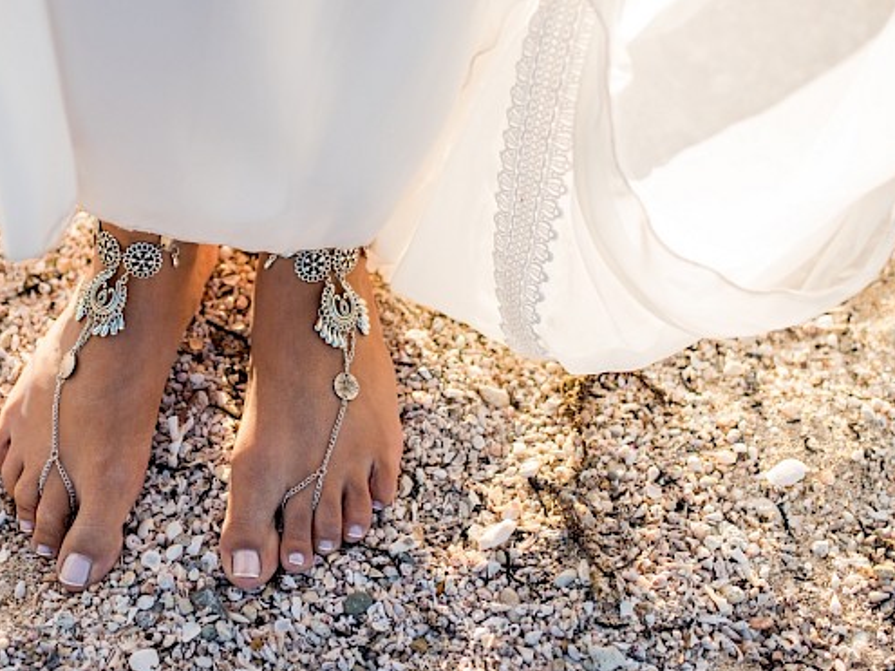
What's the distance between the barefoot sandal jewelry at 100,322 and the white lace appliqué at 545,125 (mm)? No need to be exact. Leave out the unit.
292

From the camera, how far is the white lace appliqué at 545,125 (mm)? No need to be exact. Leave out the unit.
800

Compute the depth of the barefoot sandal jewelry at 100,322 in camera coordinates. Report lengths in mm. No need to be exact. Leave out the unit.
961

